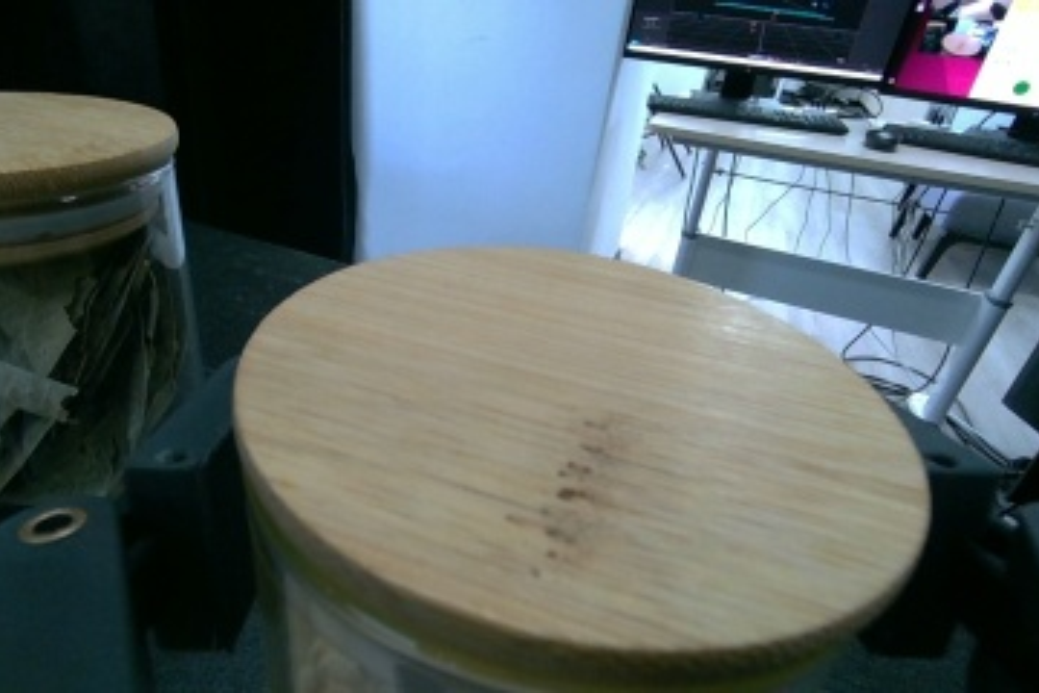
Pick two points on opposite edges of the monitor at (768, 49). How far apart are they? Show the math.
True size ≈ 60.4 cm
Opposite edges: (624, 49), (893, 49)
Size in the image = 893 - 624 = 269 px
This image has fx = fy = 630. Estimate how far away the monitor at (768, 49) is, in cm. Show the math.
Depth = focal length · true size / size in the image = 630 · 60.4 / 269 = 141.5 cm
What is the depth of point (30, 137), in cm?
11.6
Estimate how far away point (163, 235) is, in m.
0.132
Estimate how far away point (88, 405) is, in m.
0.126
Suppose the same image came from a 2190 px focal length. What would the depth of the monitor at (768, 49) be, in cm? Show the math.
Depth = focal length · true size / size in the image = 2190 · 60.4 / 269 = 491.7 cm
